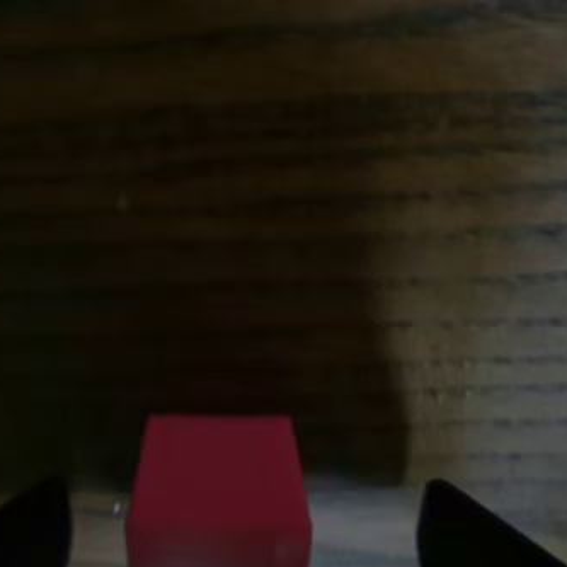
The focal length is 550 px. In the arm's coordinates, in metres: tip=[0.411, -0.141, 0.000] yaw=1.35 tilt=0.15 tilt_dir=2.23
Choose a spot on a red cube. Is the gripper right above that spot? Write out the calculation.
Red cube: at (220, 494)
Spot straight below the gripper: (236, 477)
Offset right in the picture ≈ -0.003 m
Offset up in the picture ≈ 0.016 m (as if seen from straight overhead; perspective puts the point's pixel below the landing spot)
Picture right, in the arm's axes = (cos(yaw), sin(yaw)) = (cos(1.35), sin(1.35)) = (0.219, 0.976)
Picture up, in the arm's axes = (-sin(yaw), cos(yaw)) = (-0.976, 0.219)
Move = offset right · picture right + offset up · picture up = -0.003 · (0.219, 0.976) + 0.016 · (-0.976, 0.219) = (-0.016, 0.001) m
New position = tip + move = (0.411, -0.141) + (-0.016, 0.001) = (0.395, -0.140) m
Length of the move = √((-0.016)² + 0.001²) = 0.016 m
Lined up (within 0.02 m)? 0.016 < 0.02, so yes
